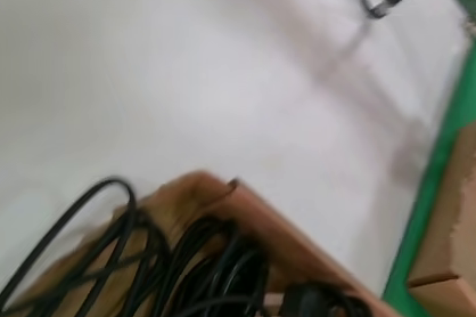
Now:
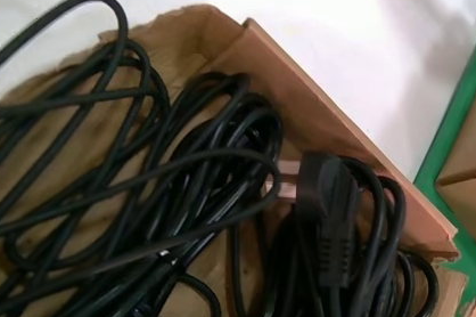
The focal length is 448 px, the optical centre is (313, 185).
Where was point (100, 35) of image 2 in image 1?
[114, 212]
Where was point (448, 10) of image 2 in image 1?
[407, 115]
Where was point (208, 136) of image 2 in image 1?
[207, 285]
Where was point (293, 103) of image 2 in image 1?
[276, 242]
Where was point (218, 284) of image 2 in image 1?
out of view
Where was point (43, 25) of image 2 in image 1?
[70, 216]
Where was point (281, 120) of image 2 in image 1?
[266, 254]
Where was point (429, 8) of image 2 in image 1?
[390, 117]
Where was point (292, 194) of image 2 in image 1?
out of view
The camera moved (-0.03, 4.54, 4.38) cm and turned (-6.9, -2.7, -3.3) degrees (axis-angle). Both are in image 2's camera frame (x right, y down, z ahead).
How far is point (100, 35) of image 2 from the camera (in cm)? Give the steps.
In image 1: (114, 212)
Lens distortion: small
Corrected for the turn = (114, 212) rotated by (6.9, 2.7, 3.3) degrees = (139, 147)
Disparity in y = 147 - 35 = 112 px
Pixels from centre = 147 - 185 = -38 px
Depth = (focal length * move down - pixels from centre * move ahead) / disparity = (448 * 4.54 - (-38) * 4.38) / 112 = (2033.92 - (-166.44)) / 112 = 2200.36 / 112 = 19.6 cm
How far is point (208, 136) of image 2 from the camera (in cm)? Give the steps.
In image 1: (207, 285)
Lens distortion: small
Corrected for the turn = (207, 285) rotated by (6.9, 2.7, 3.3) degrees = (227, 223)
Disparity in y = 223 - 136 = 87 px
Pixels from centre = 223 - 185 = 38 px
Depth = (focal length * move down - pixels from centre * move ahead) / disparity = (448 * 4.54 - 38 * 4.38) / 87 = (2033.92 - 166.44) / 87 = 1867.48 / 87 = 21.5 cm
